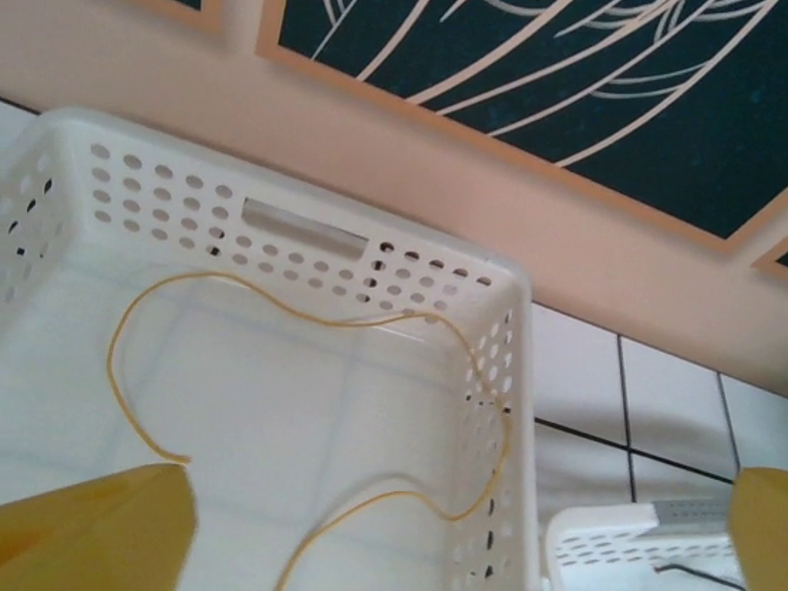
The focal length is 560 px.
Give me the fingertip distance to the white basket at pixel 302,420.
0.228 metres

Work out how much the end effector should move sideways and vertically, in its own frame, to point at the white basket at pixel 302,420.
left by 0.083 metres / down by 0.126 metres

